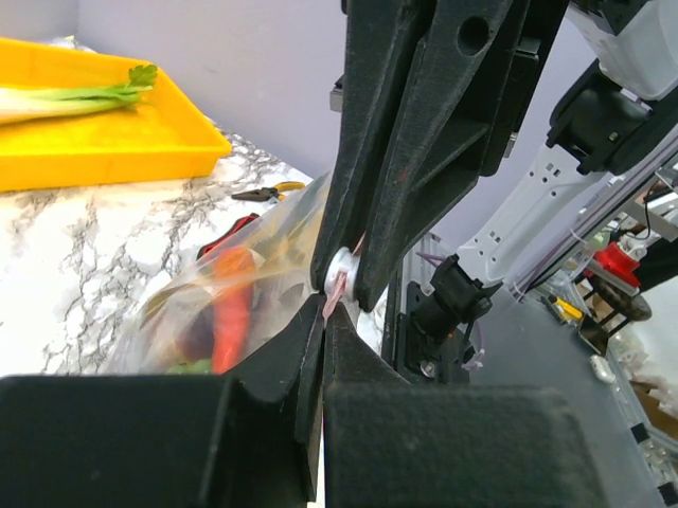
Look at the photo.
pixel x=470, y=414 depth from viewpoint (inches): 1.3
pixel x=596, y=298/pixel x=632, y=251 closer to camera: pixel x=632, y=251
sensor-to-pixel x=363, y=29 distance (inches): 4.5
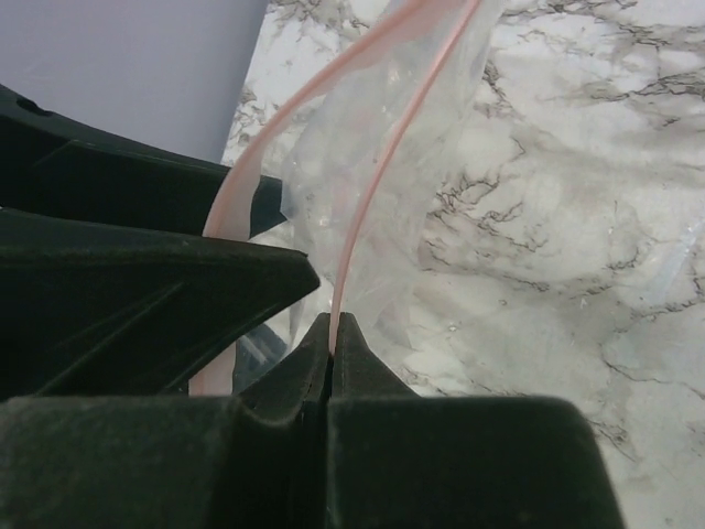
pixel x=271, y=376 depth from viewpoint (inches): 3.6
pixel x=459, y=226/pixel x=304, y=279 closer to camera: pixel x=304, y=279
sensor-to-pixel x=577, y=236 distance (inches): 10.6
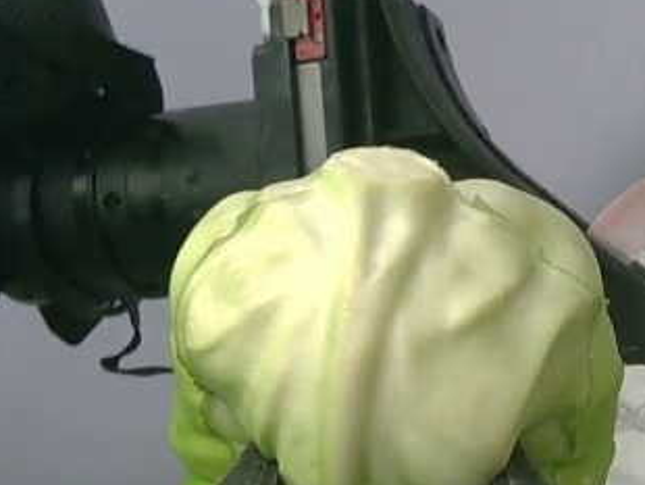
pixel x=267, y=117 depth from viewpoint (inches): 8.3
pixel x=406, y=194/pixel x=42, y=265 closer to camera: pixel x=406, y=194
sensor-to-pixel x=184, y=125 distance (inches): 9.4
